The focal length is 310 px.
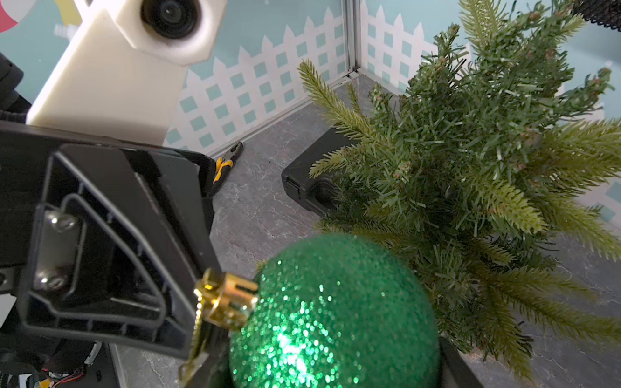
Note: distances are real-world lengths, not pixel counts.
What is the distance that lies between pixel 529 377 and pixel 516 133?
168 mm

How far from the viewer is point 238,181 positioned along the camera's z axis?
2.180 feet

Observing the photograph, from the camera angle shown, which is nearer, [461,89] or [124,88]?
[124,88]

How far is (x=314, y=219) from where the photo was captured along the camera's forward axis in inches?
22.82

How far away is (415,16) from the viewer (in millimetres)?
642

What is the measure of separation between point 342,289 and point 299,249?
17mm

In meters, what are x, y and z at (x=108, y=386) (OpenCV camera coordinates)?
(-0.275, 0.247, 0.464)

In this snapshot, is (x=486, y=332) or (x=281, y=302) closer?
(x=281, y=302)

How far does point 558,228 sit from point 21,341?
0.545m

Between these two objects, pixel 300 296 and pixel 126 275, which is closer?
pixel 300 296

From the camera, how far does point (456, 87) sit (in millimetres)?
203

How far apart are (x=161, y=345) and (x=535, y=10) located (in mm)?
219

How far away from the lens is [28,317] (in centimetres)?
12.1

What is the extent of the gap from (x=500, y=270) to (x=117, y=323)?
26.9cm

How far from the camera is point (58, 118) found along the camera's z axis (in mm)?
135

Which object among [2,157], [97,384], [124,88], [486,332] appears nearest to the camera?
[2,157]

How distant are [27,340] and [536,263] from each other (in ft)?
1.796

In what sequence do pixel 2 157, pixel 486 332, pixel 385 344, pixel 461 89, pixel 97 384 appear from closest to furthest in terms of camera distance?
pixel 385 344, pixel 2 157, pixel 461 89, pixel 486 332, pixel 97 384

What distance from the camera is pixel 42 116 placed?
0.431ft

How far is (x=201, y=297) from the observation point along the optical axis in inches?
3.24

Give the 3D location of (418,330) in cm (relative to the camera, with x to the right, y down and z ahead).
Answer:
(2.7, 3.1, 7.5)

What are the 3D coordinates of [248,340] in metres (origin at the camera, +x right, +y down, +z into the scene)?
(-0.014, 0.033, 0.078)

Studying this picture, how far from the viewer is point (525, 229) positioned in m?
0.157
